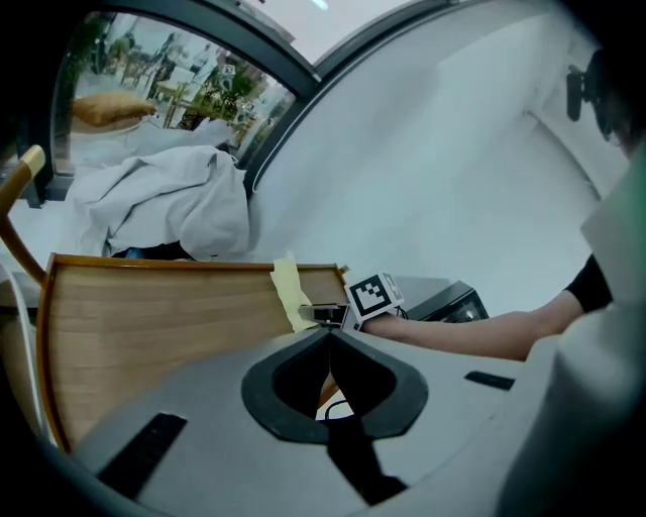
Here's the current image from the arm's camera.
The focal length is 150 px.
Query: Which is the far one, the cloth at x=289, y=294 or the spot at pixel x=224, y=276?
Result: The cloth at x=289, y=294.
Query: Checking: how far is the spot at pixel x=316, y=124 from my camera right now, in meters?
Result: Roughly 0.379 m.
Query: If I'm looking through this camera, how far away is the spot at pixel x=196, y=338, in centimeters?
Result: Roughly 15.8 cm.
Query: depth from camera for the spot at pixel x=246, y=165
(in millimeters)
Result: Roughly 575 mm.
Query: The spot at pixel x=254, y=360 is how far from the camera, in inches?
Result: Roughly 2.4 in.
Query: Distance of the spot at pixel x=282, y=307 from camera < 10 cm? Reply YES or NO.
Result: NO.
